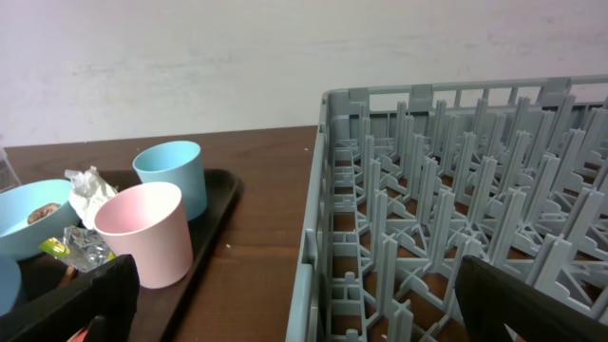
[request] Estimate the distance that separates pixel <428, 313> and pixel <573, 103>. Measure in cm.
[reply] roughly 40.2cm
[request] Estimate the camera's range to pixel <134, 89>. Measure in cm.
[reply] It's 59.8cm away.
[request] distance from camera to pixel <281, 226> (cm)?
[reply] Approximately 37.0cm.
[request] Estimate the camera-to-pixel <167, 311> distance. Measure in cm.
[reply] Roughly 27.9cm from the viewpoint.
